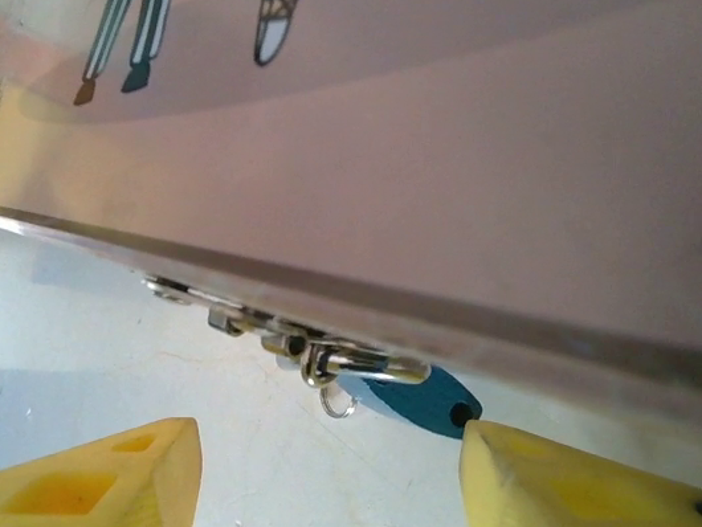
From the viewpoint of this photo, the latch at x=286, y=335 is 3.2 inches away.
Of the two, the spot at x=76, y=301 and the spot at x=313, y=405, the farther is the spot at x=76, y=301.
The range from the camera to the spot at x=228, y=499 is 6.1 inches.
